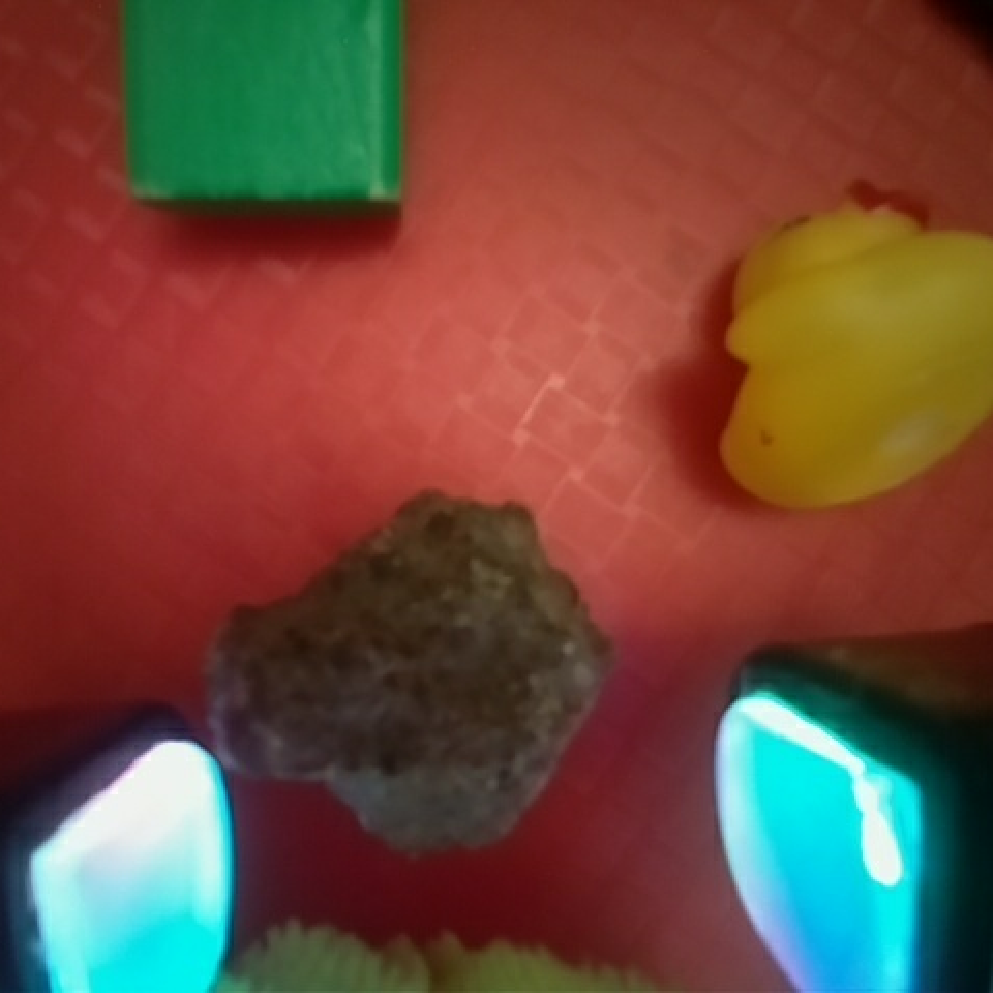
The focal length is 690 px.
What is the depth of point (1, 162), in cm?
7.9
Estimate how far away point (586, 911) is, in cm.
8.5
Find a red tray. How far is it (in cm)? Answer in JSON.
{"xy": [102, 412], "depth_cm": 8.0}
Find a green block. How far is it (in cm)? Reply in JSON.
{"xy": [265, 98], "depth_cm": 6.5}
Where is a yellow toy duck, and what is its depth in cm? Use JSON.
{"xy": [878, 371], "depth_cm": 6.2}
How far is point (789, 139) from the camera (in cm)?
8.2
